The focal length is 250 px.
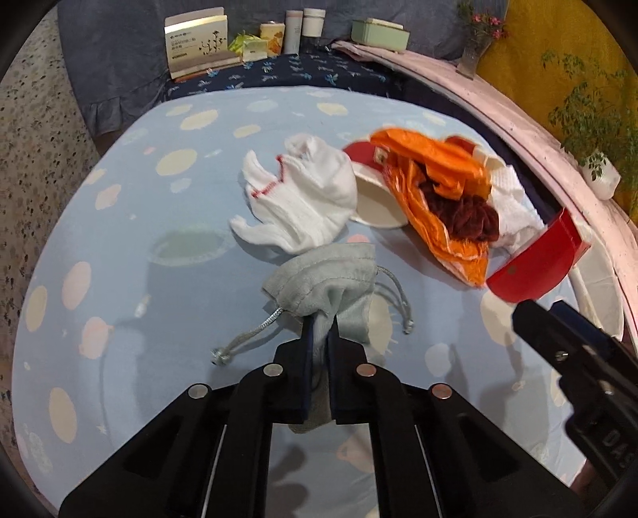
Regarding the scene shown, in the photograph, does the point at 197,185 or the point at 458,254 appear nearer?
the point at 458,254

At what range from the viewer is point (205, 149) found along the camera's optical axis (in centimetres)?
23.7

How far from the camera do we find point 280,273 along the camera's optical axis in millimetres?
123

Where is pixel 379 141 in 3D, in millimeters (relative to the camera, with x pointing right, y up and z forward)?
(38, 75, 142)

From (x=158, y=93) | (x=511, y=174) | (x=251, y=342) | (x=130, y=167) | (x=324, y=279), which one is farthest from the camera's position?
(x=158, y=93)

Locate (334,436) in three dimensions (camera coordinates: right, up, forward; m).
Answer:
(0.008, -0.100, 0.112)

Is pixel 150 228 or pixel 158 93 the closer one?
pixel 150 228

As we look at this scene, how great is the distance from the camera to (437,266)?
0.600 ft

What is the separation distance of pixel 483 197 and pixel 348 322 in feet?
0.453

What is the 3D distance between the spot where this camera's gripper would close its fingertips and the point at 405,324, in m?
0.063

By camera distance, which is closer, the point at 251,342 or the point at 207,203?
the point at 251,342

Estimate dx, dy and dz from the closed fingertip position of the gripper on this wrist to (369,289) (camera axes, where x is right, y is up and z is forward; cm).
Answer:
(2.7, 1.8, 0.2)

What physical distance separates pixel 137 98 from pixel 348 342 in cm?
91.7

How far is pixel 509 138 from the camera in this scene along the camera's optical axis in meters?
0.369

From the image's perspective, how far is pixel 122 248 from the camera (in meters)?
0.162

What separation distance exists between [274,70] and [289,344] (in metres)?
0.693

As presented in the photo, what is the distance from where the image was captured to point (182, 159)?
0.227m

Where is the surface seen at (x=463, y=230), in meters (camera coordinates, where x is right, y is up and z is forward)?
(0.100, 0.020, 0.149)

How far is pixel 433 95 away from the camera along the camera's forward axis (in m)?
0.592

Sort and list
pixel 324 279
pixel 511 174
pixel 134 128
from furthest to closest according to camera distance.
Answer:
pixel 134 128 → pixel 511 174 → pixel 324 279

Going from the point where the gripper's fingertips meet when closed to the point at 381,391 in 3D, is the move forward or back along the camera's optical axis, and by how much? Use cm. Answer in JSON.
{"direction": "back", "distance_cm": 6.4}

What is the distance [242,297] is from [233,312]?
12mm

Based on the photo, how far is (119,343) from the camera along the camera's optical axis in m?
0.121

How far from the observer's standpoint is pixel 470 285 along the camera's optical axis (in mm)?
169

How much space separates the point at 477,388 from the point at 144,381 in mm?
225

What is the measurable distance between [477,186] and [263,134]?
0.231 meters

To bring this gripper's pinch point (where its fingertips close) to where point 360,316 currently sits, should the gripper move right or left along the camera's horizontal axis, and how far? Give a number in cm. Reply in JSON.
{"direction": "right", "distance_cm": 2.2}
